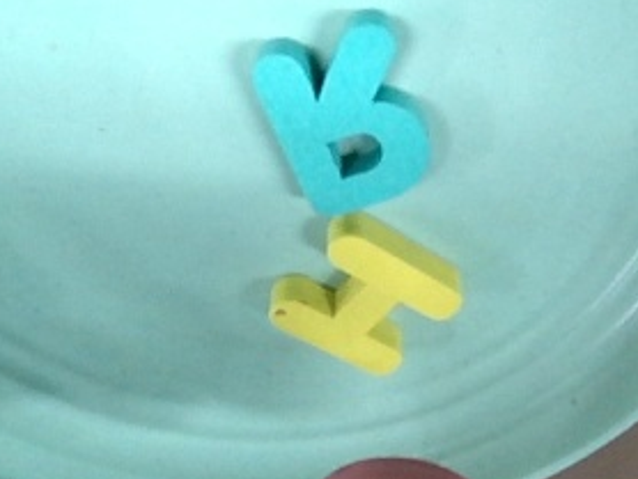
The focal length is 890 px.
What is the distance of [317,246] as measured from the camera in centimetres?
18.5

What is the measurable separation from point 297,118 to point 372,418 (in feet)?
0.257

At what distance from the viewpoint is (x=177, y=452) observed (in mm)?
208

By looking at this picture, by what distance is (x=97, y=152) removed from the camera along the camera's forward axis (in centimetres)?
17.5

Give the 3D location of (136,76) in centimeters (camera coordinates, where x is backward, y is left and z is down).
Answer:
(-16.6, 3.2, -2.9)

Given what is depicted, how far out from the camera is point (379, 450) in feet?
0.668

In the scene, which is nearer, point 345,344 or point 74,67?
point 74,67

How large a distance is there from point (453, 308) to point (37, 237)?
0.278 feet

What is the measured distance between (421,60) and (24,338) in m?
0.104

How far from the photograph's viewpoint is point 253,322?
0.196 m

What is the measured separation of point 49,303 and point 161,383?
0.099 feet

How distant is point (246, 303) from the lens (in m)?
0.193

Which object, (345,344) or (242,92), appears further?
(345,344)

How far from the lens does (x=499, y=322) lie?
0.192 meters

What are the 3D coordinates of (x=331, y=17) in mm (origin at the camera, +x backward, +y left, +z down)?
(-158, -3, -39)

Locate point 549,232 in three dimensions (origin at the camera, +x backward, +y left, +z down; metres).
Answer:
(-0.180, -0.048, -0.001)

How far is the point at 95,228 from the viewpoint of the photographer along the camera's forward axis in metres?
0.185

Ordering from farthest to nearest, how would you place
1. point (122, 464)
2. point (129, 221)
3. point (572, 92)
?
point (122, 464)
point (129, 221)
point (572, 92)

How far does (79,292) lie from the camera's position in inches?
7.64

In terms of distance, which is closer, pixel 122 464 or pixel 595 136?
pixel 595 136

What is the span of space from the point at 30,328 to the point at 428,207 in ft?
0.291

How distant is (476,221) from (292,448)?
7.0cm

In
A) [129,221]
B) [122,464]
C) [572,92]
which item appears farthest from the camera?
[122,464]
